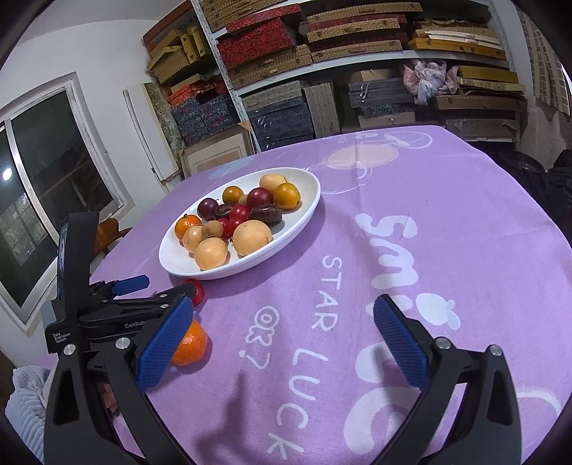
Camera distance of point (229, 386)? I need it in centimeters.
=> 14.5 centimeters
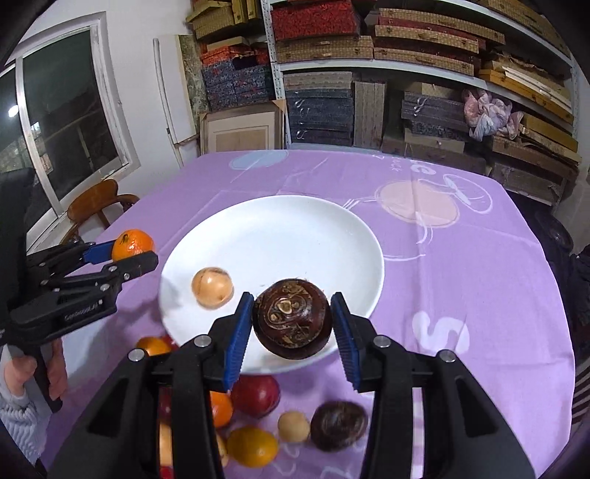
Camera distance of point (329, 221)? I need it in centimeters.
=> 30.6 centimeters
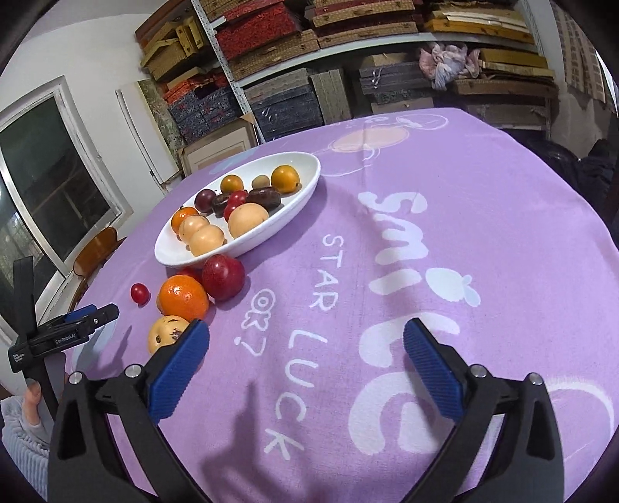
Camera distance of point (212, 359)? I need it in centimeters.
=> 16.8 centimeters
